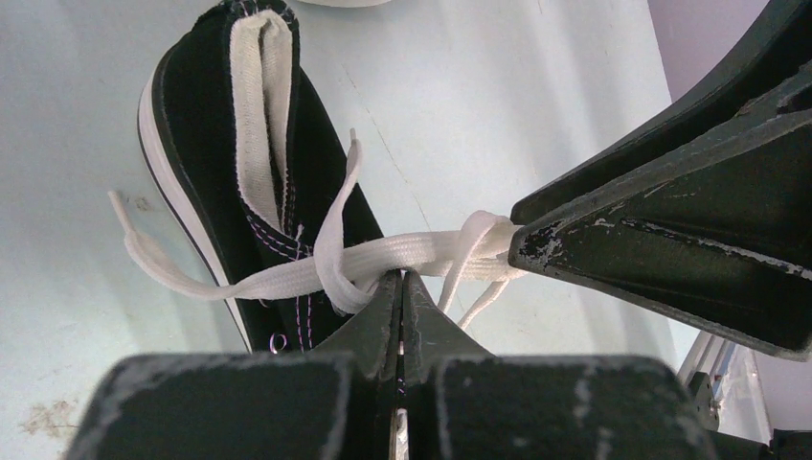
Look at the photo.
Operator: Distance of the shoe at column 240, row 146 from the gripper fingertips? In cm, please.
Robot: 7.0 centimeters
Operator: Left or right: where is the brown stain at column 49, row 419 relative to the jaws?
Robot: Left
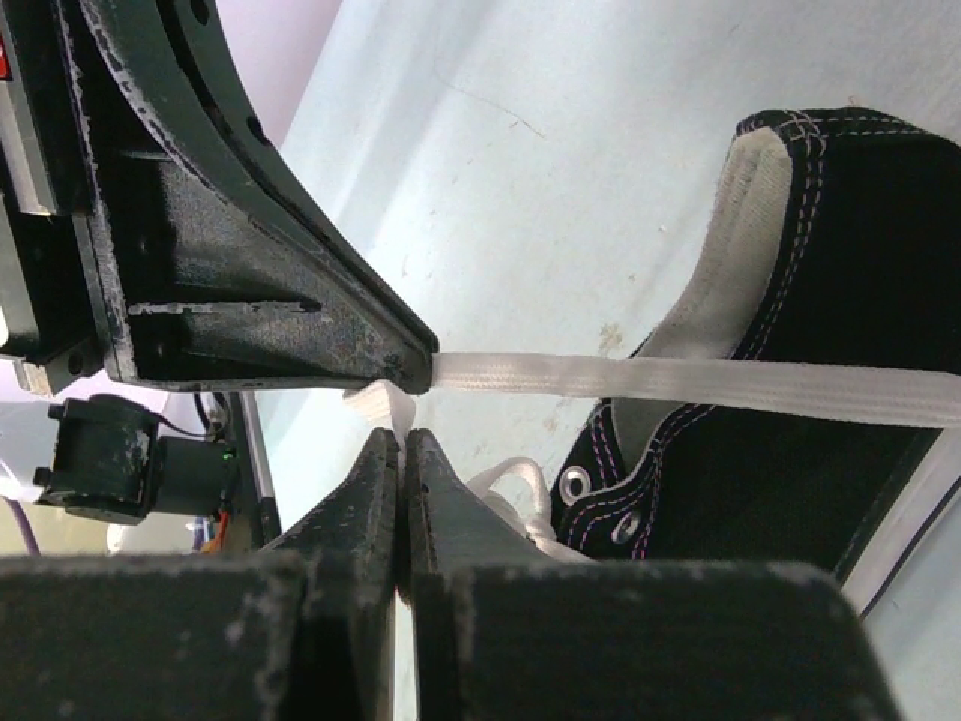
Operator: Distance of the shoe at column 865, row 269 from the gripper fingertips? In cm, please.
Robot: 10.1 centimeters
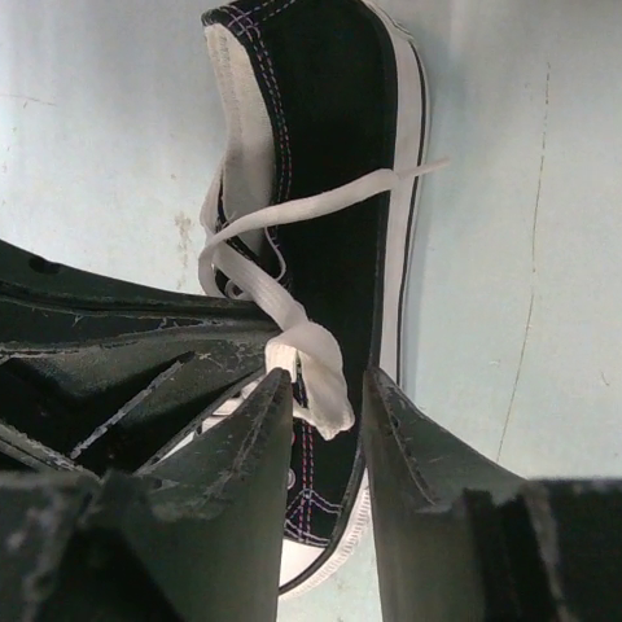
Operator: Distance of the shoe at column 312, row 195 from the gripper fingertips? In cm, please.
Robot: 6.7 centimeters
